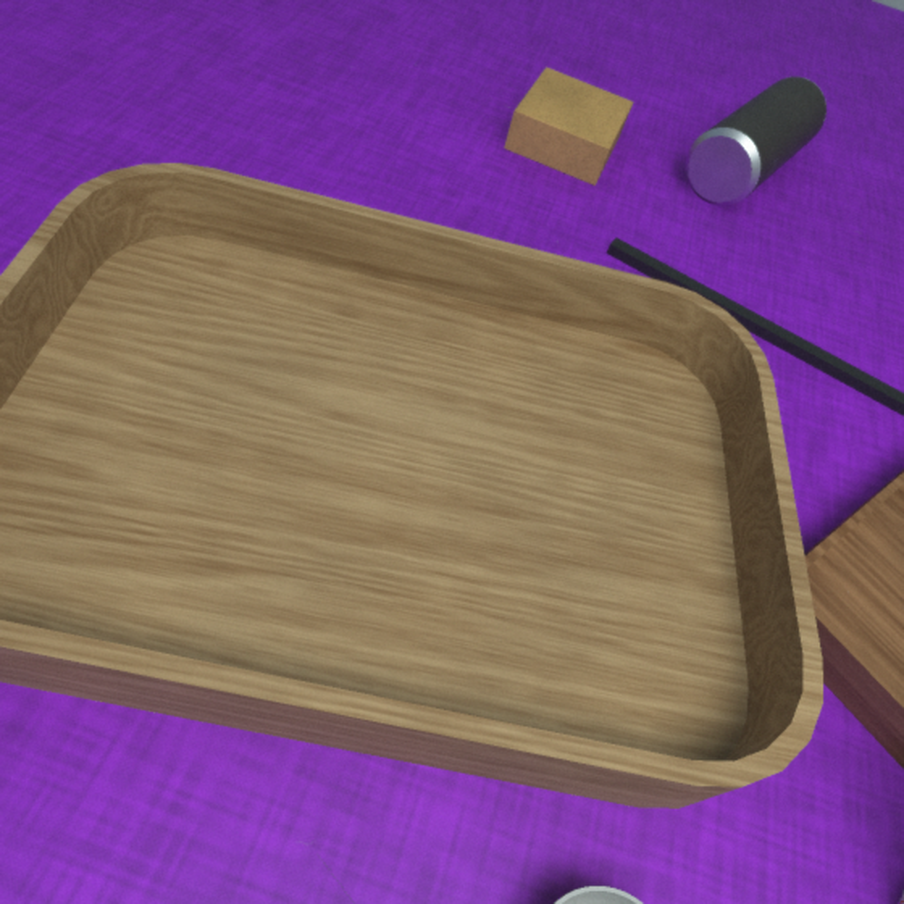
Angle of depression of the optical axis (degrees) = 54 degrees
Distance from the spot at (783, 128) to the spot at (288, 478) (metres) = 0.427 m
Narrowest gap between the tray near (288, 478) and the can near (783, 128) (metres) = 0.161 m
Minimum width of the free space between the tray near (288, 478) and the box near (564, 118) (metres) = 0.146 m
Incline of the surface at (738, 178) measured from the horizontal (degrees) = 90 degrees
